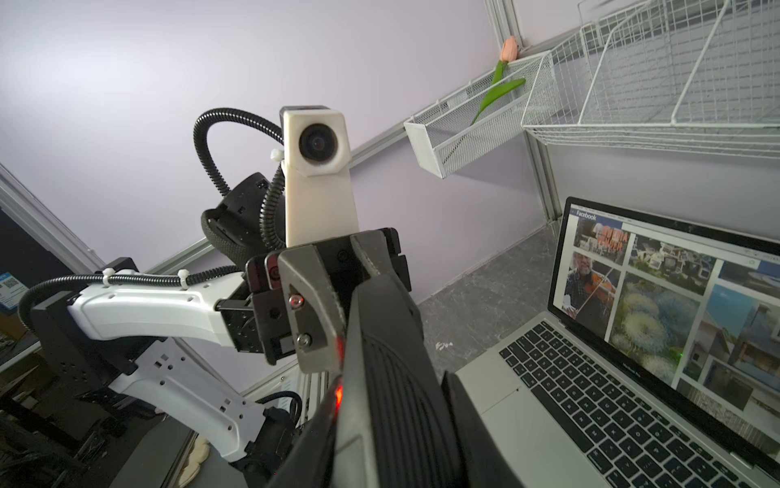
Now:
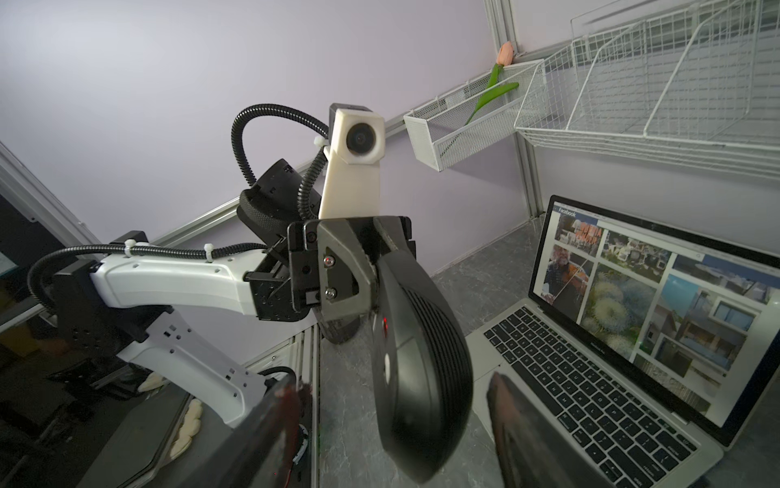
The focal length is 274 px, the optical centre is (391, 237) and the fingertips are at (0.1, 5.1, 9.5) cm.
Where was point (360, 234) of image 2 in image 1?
[334, 260]
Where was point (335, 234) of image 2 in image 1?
[297, 268]
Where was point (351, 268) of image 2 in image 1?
[317, 312]
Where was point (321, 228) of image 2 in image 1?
[281, 261]
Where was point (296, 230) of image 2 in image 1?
[257, 266]
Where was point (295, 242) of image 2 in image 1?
[256, 281]
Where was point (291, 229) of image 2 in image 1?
[250, 266]
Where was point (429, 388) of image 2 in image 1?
out of view
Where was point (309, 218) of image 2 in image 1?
[274, 246]
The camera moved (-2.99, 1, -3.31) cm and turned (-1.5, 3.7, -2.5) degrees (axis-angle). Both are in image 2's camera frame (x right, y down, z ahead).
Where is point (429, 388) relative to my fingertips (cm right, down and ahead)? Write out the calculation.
Match in image 1: out of view, so can't triangulate
Depth by eye ≈ 9.2 cm
Right of the camera ≈ 1.3 cm
Down from the camera ≈ 4.8 cm
From the fingertips = (right, down, depth) - fingertips = (1.3, 4.8, 9.2) - (0.1, 5.1, 9.5) = (1.2, -0.3, -0.3) cm
Between the fingers? yes
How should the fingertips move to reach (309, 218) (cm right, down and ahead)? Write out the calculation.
Match in image 1: (274, 246)
Lens distortion: small
Without the rotation = (274, 246) rotated by (1.5, -3.7, 2.5) degrees = (252, 233)
Shift in x = 252 - 309 = -57 px
Pixels from centre = 252 - 391 = -139 px
Depth = (focal length × move right - pixels from centre × move ahead) / shift = (274 × (-2.99) - (-139) × (-3.31)) / (-57) = (-819.26 - 460.09) / (-57) = -1279.35 / (-57) = 22.4 cm
Right of the camera = (x - centre x) × depth / focal length = (309 - 391) × 22.4 / 274 = -6.7 cm
Down from the camera = (y - centre y) × depth / focal length = (218 - 237) × 22.4 / 274 = -1.6 cm
From the fingertips = (right, down, depth) - fingertips = (-6.7, -1.6, 22.4) - (0.1, 5.1, 9.5) = (-6.8, -6.7, 12.9) cm
Between the fingers? no
